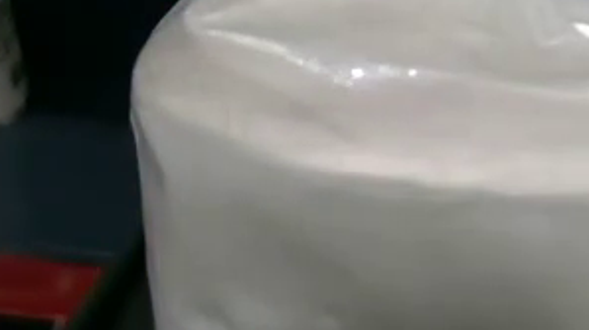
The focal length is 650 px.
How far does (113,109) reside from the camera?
0.526 meters

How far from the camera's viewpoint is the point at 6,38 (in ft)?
1.579

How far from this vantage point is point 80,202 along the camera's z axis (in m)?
0.453

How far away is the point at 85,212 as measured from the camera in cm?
44.6

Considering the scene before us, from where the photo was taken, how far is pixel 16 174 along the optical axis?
1.536ft

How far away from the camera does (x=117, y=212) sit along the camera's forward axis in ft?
1.469

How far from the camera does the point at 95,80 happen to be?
543mm

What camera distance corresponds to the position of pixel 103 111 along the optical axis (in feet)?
1.726
